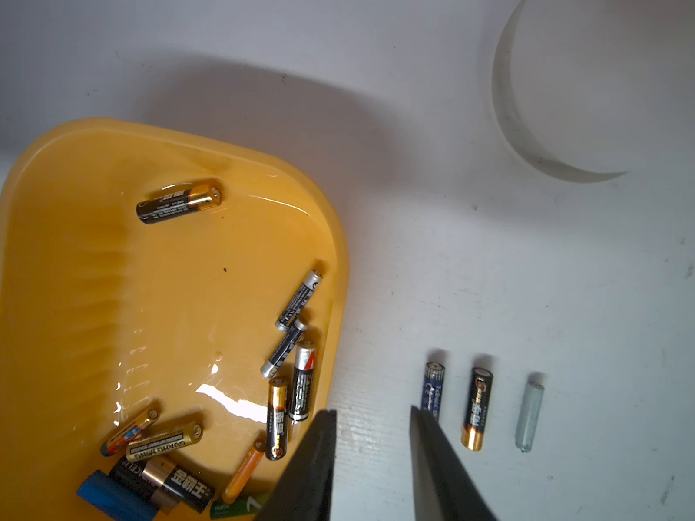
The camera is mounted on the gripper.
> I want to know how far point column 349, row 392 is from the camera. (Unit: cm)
Roughly 20.7 cm.
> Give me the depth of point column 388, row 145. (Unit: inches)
Approximately 7.6 in.
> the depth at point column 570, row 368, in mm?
It's 193 mm away.
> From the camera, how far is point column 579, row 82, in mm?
About 165 mm from the camera.
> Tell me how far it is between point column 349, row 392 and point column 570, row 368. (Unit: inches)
That's roughly 6.1 in.
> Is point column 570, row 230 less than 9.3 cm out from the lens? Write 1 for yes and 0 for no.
0
